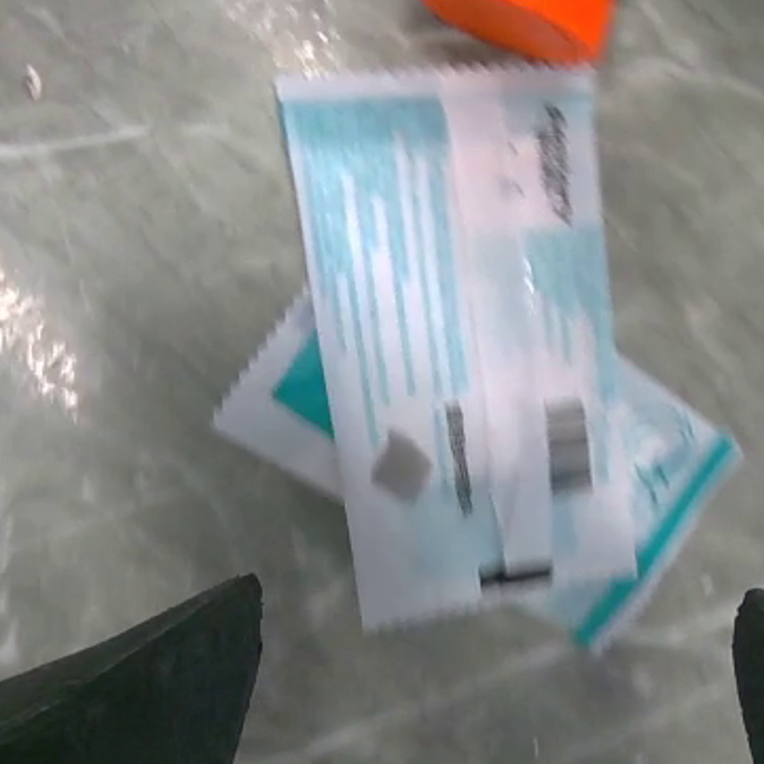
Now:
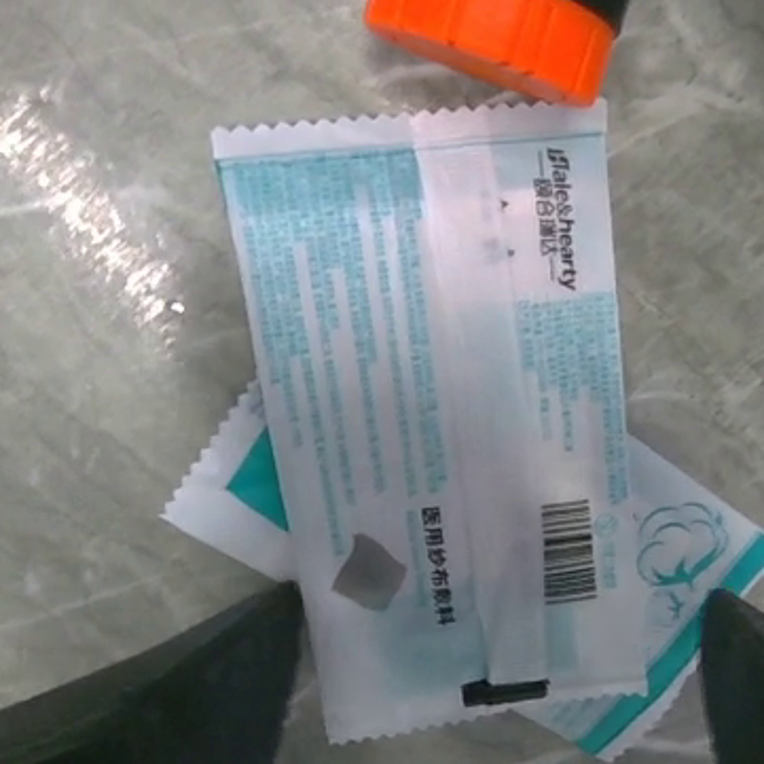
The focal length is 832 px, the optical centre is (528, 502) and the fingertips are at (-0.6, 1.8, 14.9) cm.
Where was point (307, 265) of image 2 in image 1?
[354, 195]
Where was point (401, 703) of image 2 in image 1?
[426, 588]
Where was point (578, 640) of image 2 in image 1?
[578, 529]
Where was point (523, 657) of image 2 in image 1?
[532, 544]
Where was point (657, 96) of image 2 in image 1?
[633, 66]
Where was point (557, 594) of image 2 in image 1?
[560, 487]
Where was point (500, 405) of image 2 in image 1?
[511, 319]
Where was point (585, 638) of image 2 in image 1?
[583, 527]
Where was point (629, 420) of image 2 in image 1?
[615, 336]
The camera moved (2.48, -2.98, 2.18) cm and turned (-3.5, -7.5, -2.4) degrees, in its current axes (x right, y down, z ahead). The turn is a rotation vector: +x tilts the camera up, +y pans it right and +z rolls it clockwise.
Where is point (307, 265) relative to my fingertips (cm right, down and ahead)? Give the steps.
Same point in image 1: (354, 195)
Lens distortion: small
With the camera's turn undone = (354, 195) rotated by (3.5, 7.5, 2.4) degrees = (476, 137)
Disparity in x = 476 - 307 = 169 px
Pixels from centre = 476 - 528 = -52 px
Depth = (focal length * move right - pixels from centre * move ahead) / disparity = (832 * 2.48 - (-52) * 2.18) / 169 = (2063.36 - (-113.36)) / 169 = 2176.72 / 169 = 12.9 cm
Right of the camera = (x - centre x) * depth / focal length = (307 - 528) * 12.9 / 832 = -3.4 cm
Down from the camera = (y - centre y) * depth / focal length = (265 - 502) * 12.9 / 832 = -3.7 cm
Offset = (right, down, depth) - fingertips = (-3.4, -3.7, 12.9) - (-0.6, 1.8, 14.9) = (-2.8, -5.5, -2.0) cm
Between the fingers? no
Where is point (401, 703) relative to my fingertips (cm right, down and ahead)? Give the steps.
Same point in image 1: (426, 588)
Lens distortion: small
With the camera's turn undone = (426, 588) rotated by (3.5, 7.5, 2.4) degrees = (533, 534)
Disparity in y = 534 - 703 = -169 px
Pixels from centre = 534 - 502 = 32 px
Depth = (focal length * move down - pixels from centre * move ahead) / disparity = (832 * (-2.98) - 32 * 2.18) / (-169) = (-2479.36 - 69.76) / (-169) = -2549.12 / (-169) = 15.1 cm
Right of the camera = (x - centre x) * depth / focal length = (401 - 528) * 15.1 / 832 = -2.3 cm
Down from the camera = (y - centre y) * depth / focal length = (703 - 502) * 15.1 / 832 = 3.6 cm
Offset = (right, down, depth) - fingertips = (-2.3, 3.6, 15.1) - (-0.6, 1.8, 14.9) = (-1.7, 1.8, 0.2) cm
Between the fingers? maybe
